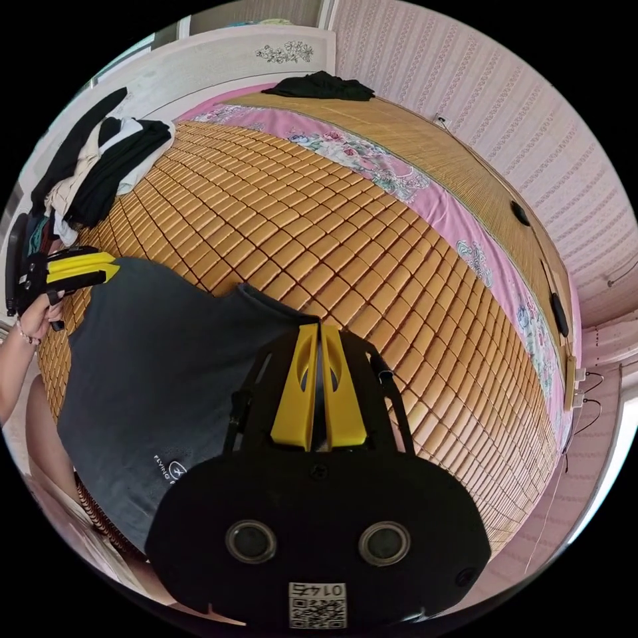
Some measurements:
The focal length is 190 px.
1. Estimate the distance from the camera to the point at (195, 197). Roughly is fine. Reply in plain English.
Looks like 211mm.
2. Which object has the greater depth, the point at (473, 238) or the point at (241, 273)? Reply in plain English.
The point at (473, 238) lies farther out.
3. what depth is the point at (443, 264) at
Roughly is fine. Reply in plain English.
I'd estimate 227mm.
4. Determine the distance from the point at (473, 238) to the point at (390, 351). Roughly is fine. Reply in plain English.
I get 298mm.
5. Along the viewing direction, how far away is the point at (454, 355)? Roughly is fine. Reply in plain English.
The depth is 195mm.
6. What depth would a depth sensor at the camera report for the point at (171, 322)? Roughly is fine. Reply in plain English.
I'd say 167mm.
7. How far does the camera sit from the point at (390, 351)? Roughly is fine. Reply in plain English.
Depth: 186mm.
